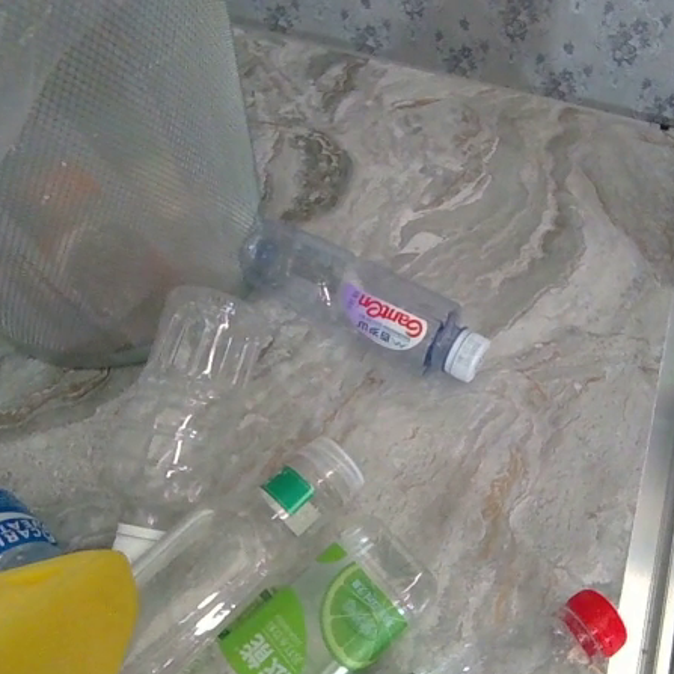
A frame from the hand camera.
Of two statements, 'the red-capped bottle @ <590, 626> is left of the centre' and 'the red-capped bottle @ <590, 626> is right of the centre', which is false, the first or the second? the first
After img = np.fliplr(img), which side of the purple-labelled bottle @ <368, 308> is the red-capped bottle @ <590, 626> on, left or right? left
